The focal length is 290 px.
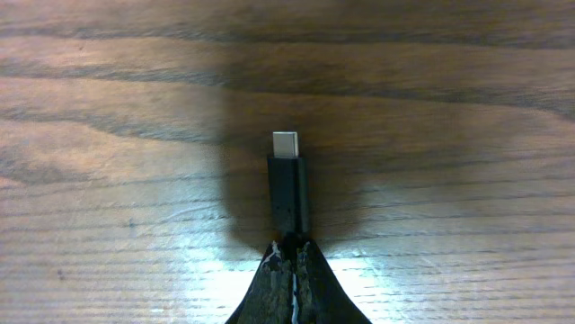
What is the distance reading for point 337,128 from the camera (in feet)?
0.270

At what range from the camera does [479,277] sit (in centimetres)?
9.0

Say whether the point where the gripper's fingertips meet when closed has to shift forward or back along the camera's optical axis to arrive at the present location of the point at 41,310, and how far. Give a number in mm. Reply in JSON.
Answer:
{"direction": "forward", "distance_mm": 18}

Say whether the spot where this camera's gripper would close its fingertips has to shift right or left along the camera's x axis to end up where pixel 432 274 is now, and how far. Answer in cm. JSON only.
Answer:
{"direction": "right", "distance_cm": 4.7}

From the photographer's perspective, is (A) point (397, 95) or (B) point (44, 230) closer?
(A) point (397, 95)

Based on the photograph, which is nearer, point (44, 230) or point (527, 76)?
point (527, 76)

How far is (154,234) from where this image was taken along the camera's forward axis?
3.83 inches

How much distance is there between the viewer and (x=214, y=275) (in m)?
0.099

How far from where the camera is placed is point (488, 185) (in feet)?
0.270

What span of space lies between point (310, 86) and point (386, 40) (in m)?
0.023

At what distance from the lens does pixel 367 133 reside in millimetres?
82

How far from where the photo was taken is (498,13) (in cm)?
7.1

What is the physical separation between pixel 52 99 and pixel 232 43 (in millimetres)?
59

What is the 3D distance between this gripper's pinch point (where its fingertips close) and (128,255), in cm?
5.4

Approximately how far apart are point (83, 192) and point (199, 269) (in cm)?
4.6

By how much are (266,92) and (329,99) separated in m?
0.018

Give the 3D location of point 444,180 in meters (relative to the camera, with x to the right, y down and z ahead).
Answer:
(0.046, 0.006, 0.083)

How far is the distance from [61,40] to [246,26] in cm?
5.4

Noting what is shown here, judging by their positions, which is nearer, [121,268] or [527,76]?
[527,76]

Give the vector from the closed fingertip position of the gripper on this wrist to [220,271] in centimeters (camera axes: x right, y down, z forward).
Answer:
(-2.2, 0.3, 0.4)

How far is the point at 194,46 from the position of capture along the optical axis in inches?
3.15

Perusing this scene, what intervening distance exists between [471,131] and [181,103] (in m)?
0.082

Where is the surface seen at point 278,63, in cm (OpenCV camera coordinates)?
(-0.2, -2.6, 7.9)

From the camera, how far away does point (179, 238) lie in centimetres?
9.7

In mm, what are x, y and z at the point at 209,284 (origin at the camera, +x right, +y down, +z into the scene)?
(-26, 43, 101)
